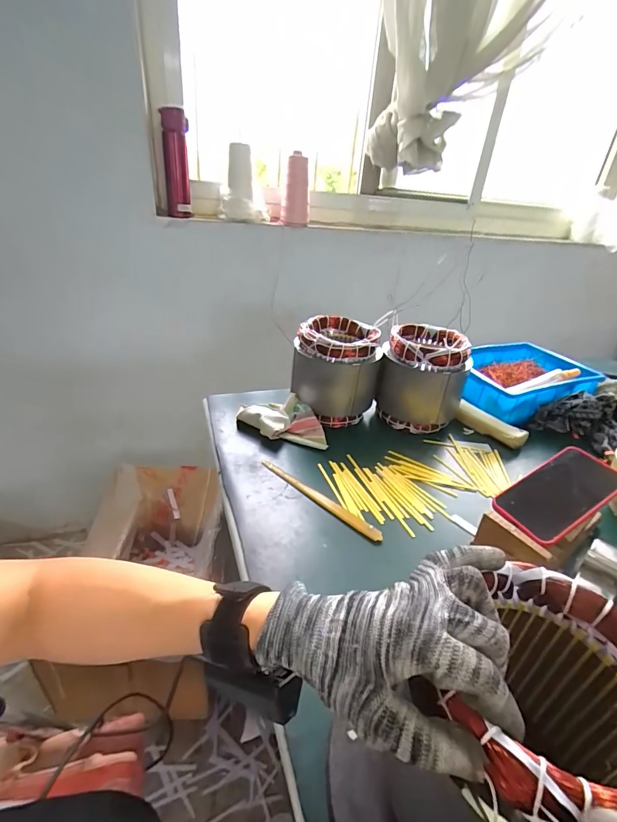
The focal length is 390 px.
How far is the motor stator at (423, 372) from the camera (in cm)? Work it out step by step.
Opposite edges: (422, 323), (422, 434)
Real size ≈ 21.0 cm
Apparent size = 434 − 323 = 111 px
Distance = focal length × real size / apparent size = 390 × 21.0 / 111 = 73.8 cm
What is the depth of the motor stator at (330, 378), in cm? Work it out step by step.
Opposite edges: (336, 315), (336, 429)
Real size ≈ 20.8 cm
Apparent size = 429 − 315 = 114 px
Distance = focal length × real size / apparent size = 390 × 20.8 / 114 = 71.2 cm
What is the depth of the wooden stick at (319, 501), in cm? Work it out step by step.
Opposite edges: (262, 461), (382, 541)
Real size ≈ 20.3 cm
Apparent size = √((382 − 262)² + (541 − 461)²) = 144 px
Distance = focal length × real size / apparent size = 390 × 20.3 / 144 = 55.0 cm
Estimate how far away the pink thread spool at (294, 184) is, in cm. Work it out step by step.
Opposite edges: (295, 150), (294, 227)
Real size ≈ 20.2 cm
Apparent size = √((295 − 294)² + (227 − 150)²) = 77 px
Distance = focal length × real size / apparent size = 390 × 20.2 / 77 = 102.3 cm
